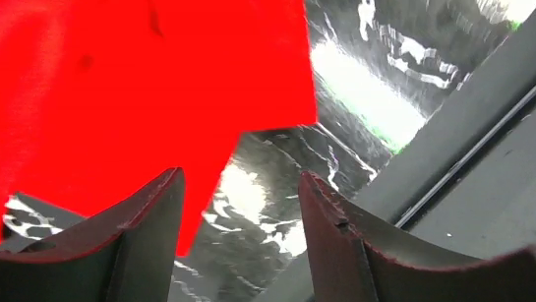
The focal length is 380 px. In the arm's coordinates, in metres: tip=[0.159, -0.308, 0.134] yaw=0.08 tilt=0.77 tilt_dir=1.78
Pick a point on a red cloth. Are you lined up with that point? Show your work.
Red cloth: pixel (128, 35)
Going straight down, the gripper lands at: (266, 142)
Gap right in the image ≈ -0.099 m
Gap up in the image ≈ 0.075 m
Image right, in the arm's axes = (cos(yaw), sin(yaw)) = (cos(0.08), sin(0.08)) = (0.997, 0.080)
Image up, in the arm's axes = (-sin(yaw), cos(yaw)) = (-0.080, 0.997)
Move = gap right * image right + gap up * image up = -0.099 * (0.997, 0.080) + 0.075 * (-0.080, 0.997) = (-0.105, 0.067) m
Target = tip + move = (0.159, -0.308) + (-0.105, 0.067) = (0.054, -0.241) m
Length of the move = sqrt((-0.105)^2 + 0.067^2) = 0.125 m
Lined up (within 0.02 m)? 0.125 >= 0.02, so no
